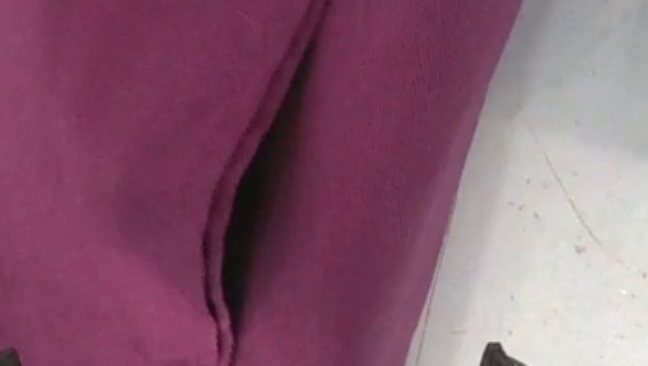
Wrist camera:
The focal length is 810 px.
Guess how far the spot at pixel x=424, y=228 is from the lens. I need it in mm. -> ~145 mm
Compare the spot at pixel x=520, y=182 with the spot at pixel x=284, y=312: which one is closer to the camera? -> the spot at pixel x=284, y=312
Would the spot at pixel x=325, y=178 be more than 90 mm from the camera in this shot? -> yes
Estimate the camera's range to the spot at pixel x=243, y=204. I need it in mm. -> ~161 mm
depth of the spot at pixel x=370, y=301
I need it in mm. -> ~143 mm
